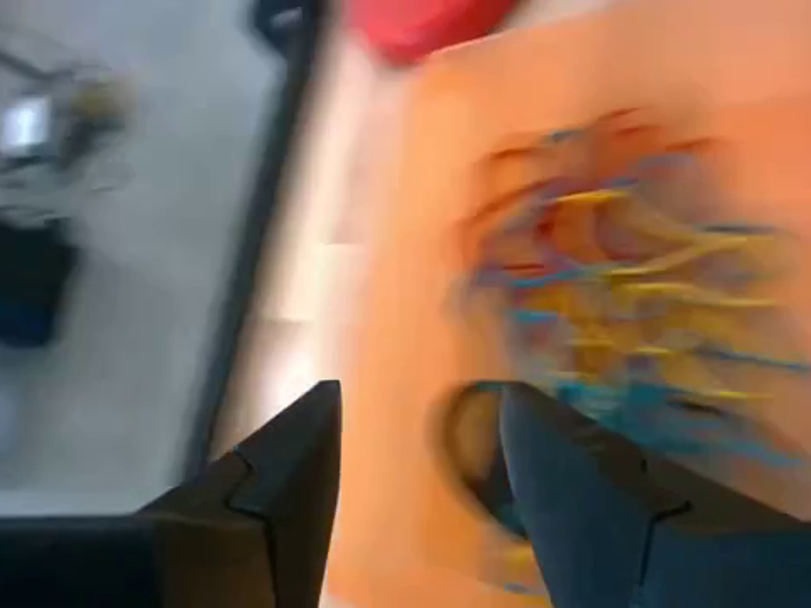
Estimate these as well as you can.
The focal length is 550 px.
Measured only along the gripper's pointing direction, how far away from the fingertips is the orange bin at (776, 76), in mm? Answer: 160 mm or so.
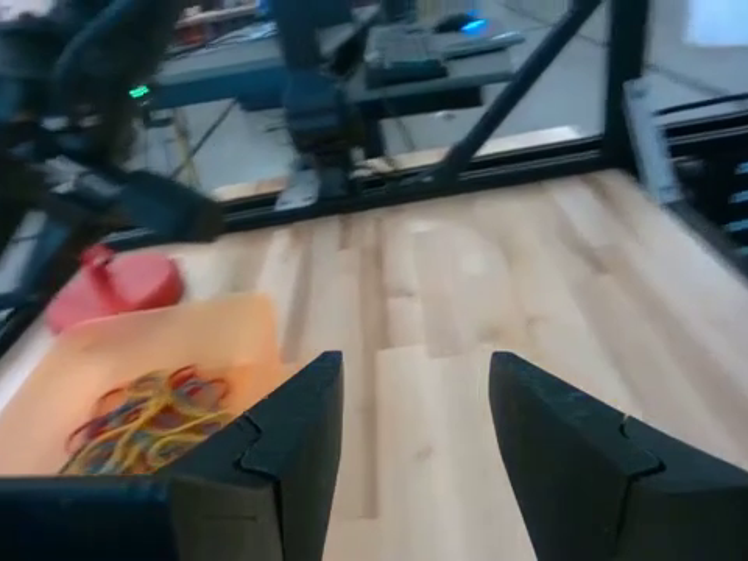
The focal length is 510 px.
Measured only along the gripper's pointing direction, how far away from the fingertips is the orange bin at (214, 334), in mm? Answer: 297 mm or so.
